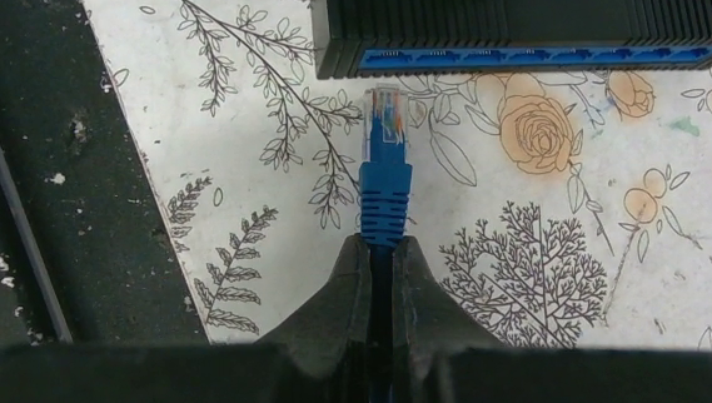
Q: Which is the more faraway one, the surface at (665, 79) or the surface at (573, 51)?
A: The surface at (665, 79), by depth.
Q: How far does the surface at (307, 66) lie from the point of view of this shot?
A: Maybe 16.2 cm.
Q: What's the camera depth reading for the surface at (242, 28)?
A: Maybe 16.0 cm.
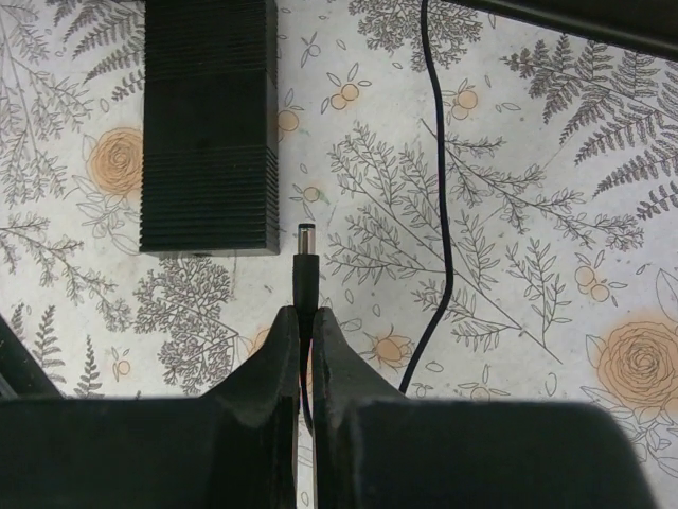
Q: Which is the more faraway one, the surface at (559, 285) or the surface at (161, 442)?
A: The surface at (559, 285), by depth.
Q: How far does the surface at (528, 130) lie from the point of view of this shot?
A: Maybe 23.7 cm.
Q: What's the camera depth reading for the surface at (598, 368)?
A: Maybe 22.4 cm.
